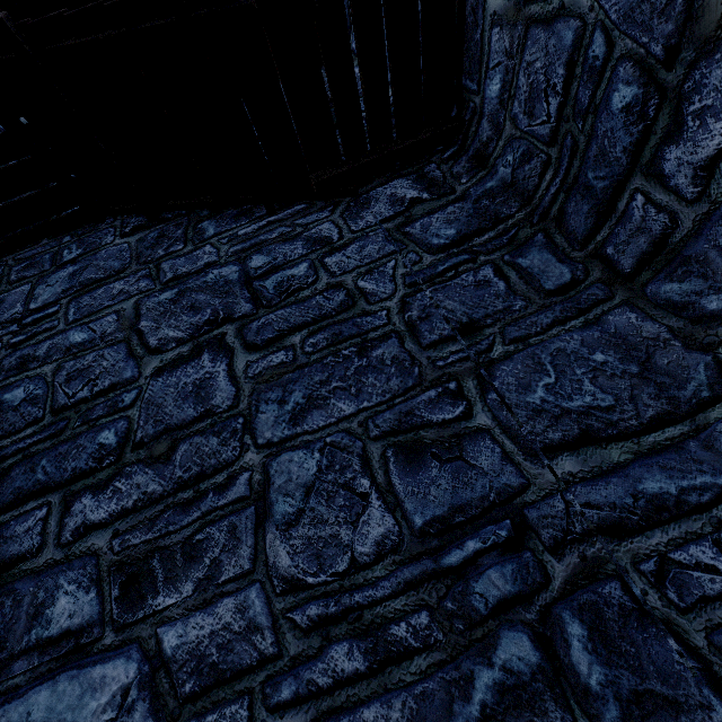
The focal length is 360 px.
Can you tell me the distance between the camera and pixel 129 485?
2.46 m

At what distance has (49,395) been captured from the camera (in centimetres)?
304

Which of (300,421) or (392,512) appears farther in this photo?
(300,421)

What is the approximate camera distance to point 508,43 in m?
2.67

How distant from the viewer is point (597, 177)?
2422 millimetres

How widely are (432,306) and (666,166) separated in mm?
1521

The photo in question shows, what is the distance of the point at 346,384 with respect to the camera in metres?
2.55

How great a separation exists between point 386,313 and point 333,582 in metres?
1.83

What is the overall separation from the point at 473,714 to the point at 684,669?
908mm

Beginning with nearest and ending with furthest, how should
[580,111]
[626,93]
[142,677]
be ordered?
[142,677]
[626,93]
[580,111]

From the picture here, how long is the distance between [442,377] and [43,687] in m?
2.83

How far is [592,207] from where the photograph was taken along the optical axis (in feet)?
8.29

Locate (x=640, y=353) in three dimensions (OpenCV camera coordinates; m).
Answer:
(1.74, -0.05, 2.25)

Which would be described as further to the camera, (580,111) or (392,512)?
(580,111)

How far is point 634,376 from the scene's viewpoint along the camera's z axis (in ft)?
7.23

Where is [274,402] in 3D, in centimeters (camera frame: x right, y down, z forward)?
(-62, 30, 259)

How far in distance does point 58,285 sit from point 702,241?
5432 mm

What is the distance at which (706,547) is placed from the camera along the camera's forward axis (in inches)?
67.6

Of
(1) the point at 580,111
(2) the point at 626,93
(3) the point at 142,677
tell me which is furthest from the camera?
(1) the point at 580,111

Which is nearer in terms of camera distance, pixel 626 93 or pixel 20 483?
pixel 626 93

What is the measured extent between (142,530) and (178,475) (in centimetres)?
37

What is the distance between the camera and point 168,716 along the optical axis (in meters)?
1.76

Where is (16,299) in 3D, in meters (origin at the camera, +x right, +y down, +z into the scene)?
(-3.69, -0.66, 3.87)
